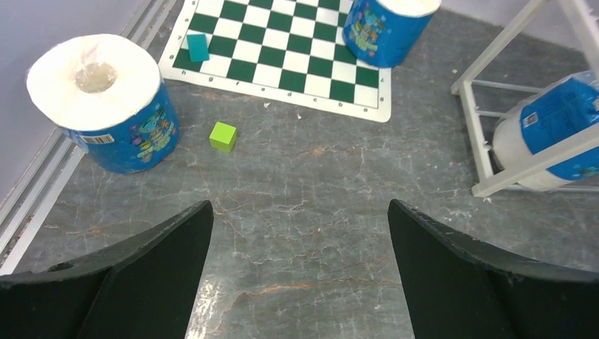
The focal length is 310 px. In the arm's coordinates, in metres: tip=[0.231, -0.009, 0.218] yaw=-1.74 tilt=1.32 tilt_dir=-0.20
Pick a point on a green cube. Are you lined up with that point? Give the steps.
Green cube: pixel (223, 136)
Going straight down, the gripper lands at: (273, 267)
Offset right in the picture: about -0.067 m
Offset up in the picture: about 0.145 m
Picture right, in the arm's axes = (cos(yaw), sin(yaw)) = (cos(-1.74), sin(-1.74)) = (-0.168, -0.986)
Picture up, in the arm's axes = (-sin(yaw), cos(yaw)) = (0.986, -0.168)
Move = offset right * picture right + offset up * picture up = -0.067 * (-0.168, -0.986) + 0.145 * (0.986, -0.168) = (0.154, 0.042) m
Target = tip + move = (0.231, -0.009) + (0.154, 0.042) = (0.385, 0.033) m
Distance to move = sqrt(0.154^2 + 0.042^2) = 0.160 m
Lined up (within 0.02 m)? 0.160 >= 0.02, so no
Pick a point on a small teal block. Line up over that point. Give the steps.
Small teal block: pixel (198, 48)
Going straight down, the gripper lands at: (273, 267)
Offset right in the picture: about -0.117 m
Offset up in the picture: about 0.287 m
Picture right, in the arm's axes = (cos(yaw), sin(yaw)) = (cos(-1.74), sin(-1.74)) = (-0.168, -0.986)
Picture up, in the arm's axes = (-sin(yaw), cos(yaw)) = (0.986, -0.168)
Move = offset right * picture right + offset up * picture up = -0.117 * (-0.168, -0.986) + 0.287 * (0.986, -0.168) = (0.303, 0.067) m
Target = tip + move = (0.231, -0.009) + (0.303, 0.067) = (0.534, 0.058) m
Distance to move = sqrt(0.303^2 + 0.067^2) = 0.310 m
Lined up before moving (within 0.02 m)? 0.310 >= 0.02, so no
